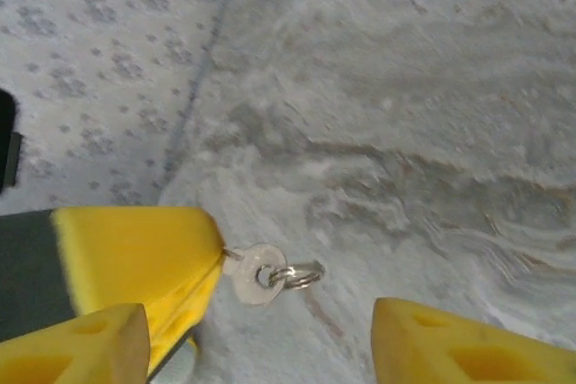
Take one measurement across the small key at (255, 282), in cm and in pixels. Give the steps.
True size ~ 1.5 cm
Opposite edges: (255, 246), (255, 304)
Size in the image = 304 - 246 = 58 px
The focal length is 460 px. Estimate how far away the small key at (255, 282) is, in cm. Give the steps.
Distance = focal length * true size / size in the image = 460 * 1.5 / 58 = 11.9 cm
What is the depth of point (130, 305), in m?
0.087
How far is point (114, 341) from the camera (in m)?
0.075
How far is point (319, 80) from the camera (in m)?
0.432
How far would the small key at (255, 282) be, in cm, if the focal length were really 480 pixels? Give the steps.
Distance = focal length * true size / size in the image = 480 * 1.5 / 58 = 12.4 cm
